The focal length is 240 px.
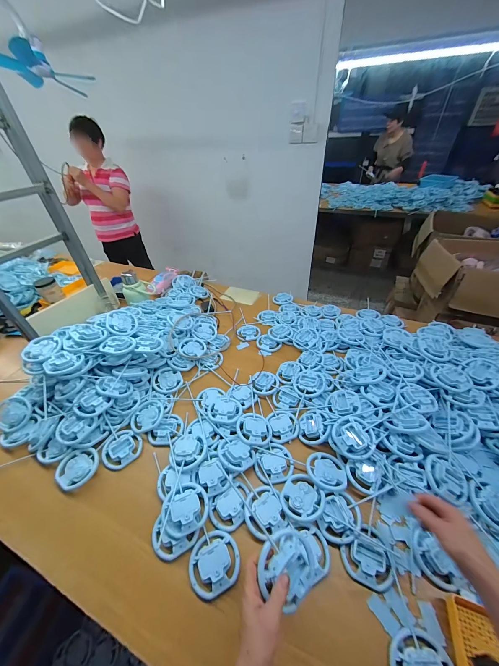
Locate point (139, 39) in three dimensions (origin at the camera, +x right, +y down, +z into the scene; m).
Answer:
(-0.740, -1.976, 1.635)

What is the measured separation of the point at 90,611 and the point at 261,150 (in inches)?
99.72

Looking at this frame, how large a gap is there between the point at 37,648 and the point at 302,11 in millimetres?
3185

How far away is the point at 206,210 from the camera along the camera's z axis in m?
2.491

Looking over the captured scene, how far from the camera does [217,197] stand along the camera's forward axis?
2391 mm

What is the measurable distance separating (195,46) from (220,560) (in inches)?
106.34

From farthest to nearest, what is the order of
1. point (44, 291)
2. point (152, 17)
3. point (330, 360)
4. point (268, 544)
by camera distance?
point (152, 17)
point (44, 291)
point (330, 360)
point (268, 544)

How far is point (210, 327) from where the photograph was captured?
3.561ft

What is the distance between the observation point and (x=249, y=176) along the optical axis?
7.035 ft

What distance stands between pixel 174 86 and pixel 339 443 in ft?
8.494

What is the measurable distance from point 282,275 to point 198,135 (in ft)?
4.620

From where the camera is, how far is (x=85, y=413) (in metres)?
0.709

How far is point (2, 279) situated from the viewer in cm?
140.0

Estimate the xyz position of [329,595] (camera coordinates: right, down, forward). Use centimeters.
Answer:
(16.0, 52.2, 48.2)

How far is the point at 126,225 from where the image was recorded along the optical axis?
2.074 m

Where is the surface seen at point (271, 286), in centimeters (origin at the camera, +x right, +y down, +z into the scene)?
(24.9, -51.9, 268.8)

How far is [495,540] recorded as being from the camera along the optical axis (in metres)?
0.538

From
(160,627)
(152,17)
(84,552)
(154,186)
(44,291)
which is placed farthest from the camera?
(154,186)

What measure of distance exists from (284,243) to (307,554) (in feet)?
7.615

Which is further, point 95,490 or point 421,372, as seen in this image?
point 421,372

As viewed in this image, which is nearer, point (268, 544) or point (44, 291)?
point (268, 544)

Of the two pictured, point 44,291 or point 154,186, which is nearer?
point 44,291

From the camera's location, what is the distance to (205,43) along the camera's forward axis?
5.330 feet
